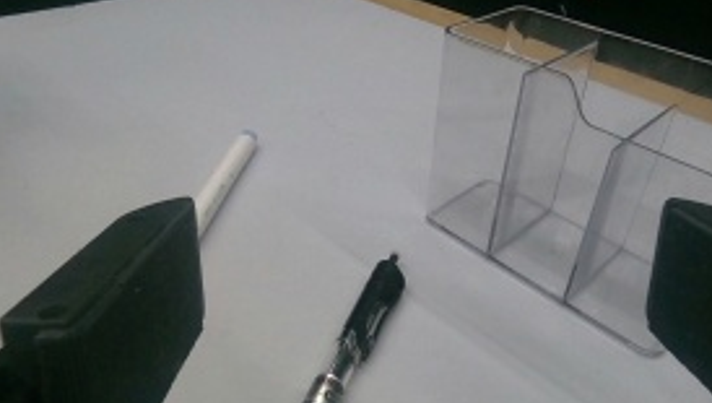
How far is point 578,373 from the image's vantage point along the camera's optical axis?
0.22m

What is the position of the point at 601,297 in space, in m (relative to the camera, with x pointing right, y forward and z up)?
(0.101, 0.232, -0.040)

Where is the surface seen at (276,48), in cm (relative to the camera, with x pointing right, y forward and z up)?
(-6.7, 48.1, 13.1)

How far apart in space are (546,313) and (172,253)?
20.1 centimetres

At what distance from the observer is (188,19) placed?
529 millimetres

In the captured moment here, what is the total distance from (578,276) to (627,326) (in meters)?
0.03

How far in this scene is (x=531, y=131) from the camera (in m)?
0.22

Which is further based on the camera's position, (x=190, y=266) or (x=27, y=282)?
(x=27, y=282)

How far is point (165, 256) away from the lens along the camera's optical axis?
0.08m

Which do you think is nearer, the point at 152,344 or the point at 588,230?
the point at 152,344

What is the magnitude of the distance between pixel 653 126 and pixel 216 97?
11.23 inches

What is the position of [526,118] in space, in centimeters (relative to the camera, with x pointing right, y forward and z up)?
(6.8, 22.2, 3.3)

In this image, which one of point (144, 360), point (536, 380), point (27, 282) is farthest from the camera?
point (27, 282)

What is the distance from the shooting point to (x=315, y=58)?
0.47 meters

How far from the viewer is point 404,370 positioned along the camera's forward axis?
0.718ft

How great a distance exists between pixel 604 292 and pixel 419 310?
0.08m

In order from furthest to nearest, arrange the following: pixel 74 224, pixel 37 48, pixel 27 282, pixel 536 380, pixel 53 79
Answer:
pixel 37 48 → pixel 53 79 → pixel 74 224 → pixel 27 282 → pixel 536 380

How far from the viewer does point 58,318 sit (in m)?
0.06

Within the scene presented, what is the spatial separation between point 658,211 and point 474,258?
94mm

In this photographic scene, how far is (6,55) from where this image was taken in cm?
44.2

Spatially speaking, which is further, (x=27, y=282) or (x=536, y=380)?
(x=27, y=282)

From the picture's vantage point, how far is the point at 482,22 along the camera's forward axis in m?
0.25

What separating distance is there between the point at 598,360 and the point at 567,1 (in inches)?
78.86
